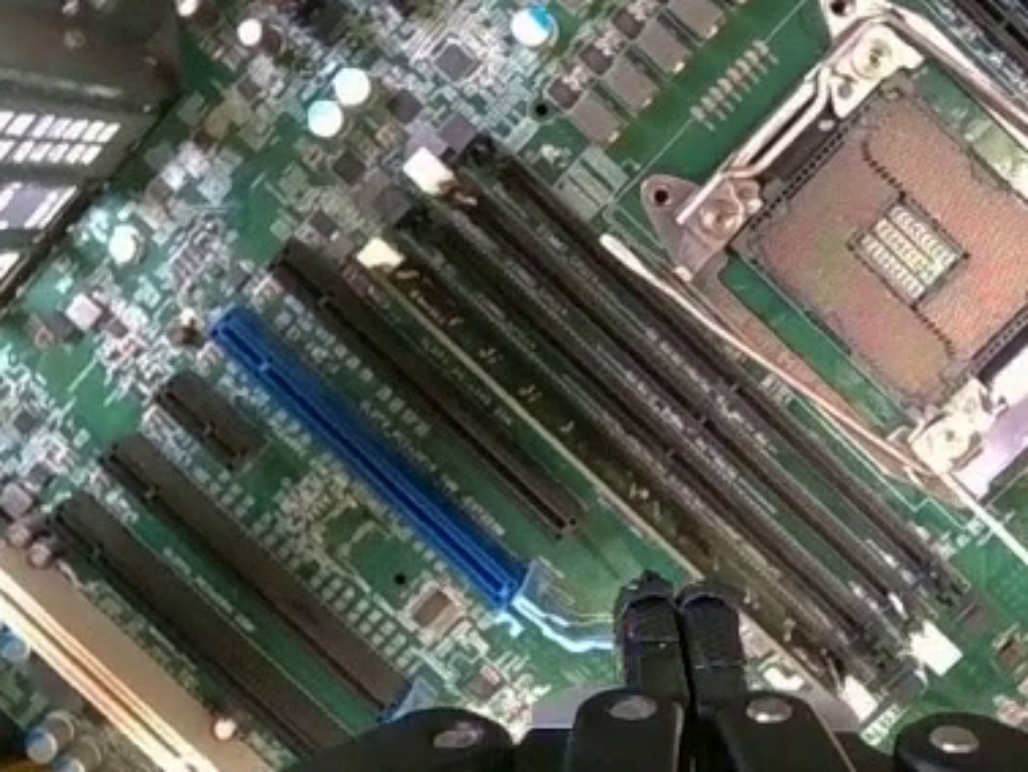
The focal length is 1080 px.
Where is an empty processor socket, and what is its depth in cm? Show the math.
Position in the image: (912, 238)
Opposite edges: (810, 159), (1003, 340)
Apparent size = √((1003 − 810)² + (340 − 159)²) = 265 px
Real size ≈ 5.8 cm
Distance = focal length × real size / apparent size = 1080 × 5.8 / 265 = 23.6 cm
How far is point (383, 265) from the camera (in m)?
0.22
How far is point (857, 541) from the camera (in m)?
0.24
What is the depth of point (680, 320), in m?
0.23
